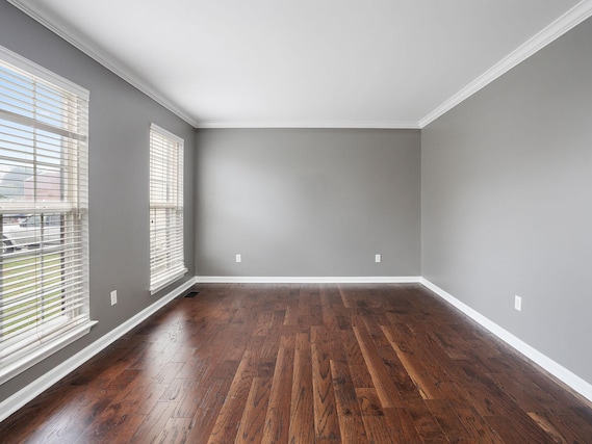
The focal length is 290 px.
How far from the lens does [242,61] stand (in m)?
2.57

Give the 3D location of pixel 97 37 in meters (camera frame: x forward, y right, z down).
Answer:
(2.27, -1.52, -1.41)

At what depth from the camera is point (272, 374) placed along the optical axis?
208 centimetres

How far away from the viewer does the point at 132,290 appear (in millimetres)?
2939

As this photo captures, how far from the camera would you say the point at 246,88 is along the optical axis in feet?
10.3

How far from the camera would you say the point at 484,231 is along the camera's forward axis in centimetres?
285

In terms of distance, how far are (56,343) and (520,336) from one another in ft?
11.6

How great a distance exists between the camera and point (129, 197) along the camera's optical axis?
2.88 m

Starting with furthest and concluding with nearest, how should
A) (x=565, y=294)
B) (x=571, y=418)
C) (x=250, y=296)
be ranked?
(x=250, y=296), (x=565, y=294), (x=571, y=418)

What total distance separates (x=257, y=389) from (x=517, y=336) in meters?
2.20

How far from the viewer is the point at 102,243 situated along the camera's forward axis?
251 centimetres

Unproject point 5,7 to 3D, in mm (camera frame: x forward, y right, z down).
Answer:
(1746, -1685, -1248)

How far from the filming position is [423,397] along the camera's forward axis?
70.3 inches

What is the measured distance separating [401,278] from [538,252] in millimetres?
2321

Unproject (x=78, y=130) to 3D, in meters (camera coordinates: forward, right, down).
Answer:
(2.29, -1.68, -0.71)

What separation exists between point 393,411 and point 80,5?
10.5 ft

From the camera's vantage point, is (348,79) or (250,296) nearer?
(348,79)

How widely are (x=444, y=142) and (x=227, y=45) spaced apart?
9.30 ft

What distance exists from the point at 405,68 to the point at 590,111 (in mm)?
1431

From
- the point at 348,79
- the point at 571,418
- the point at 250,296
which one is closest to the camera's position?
the point at 571,418

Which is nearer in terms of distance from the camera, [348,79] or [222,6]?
[222,6]

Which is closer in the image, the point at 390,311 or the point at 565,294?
the point at 565,294

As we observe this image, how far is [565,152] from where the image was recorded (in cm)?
193
